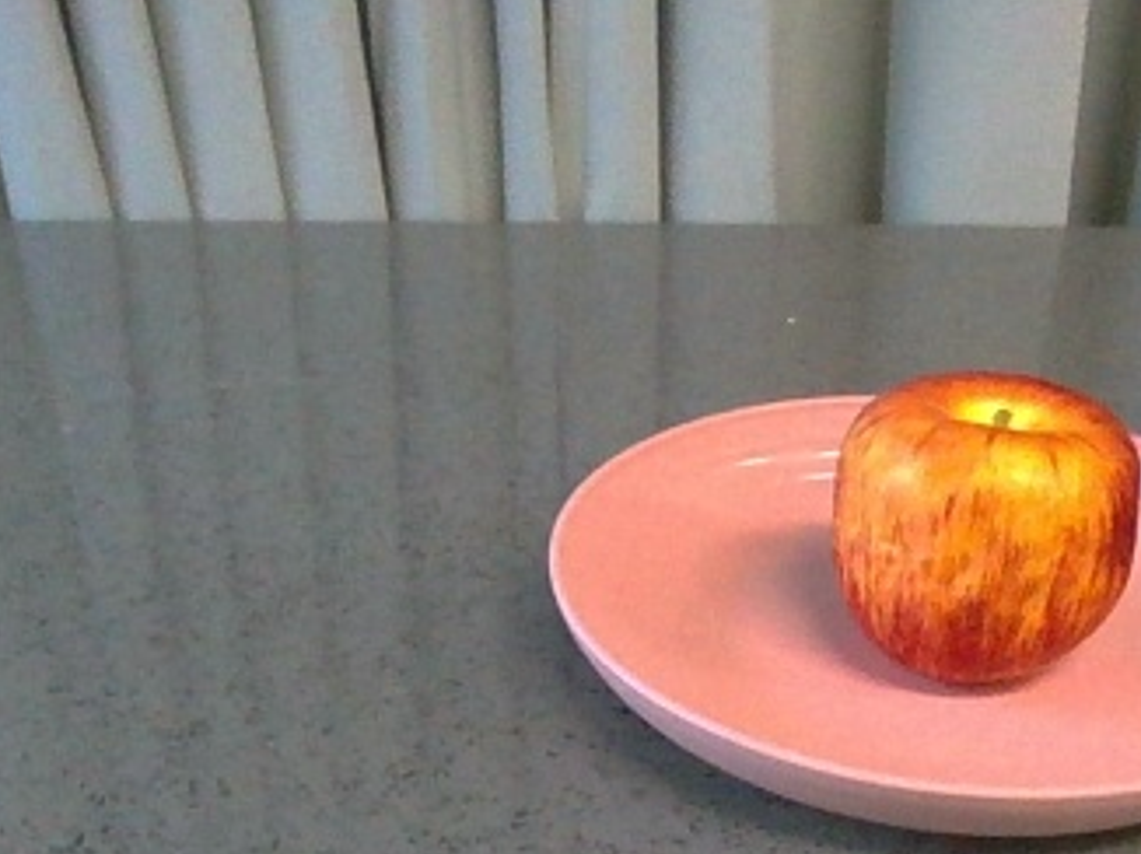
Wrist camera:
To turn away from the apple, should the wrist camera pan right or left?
left
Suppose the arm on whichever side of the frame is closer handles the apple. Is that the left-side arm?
no
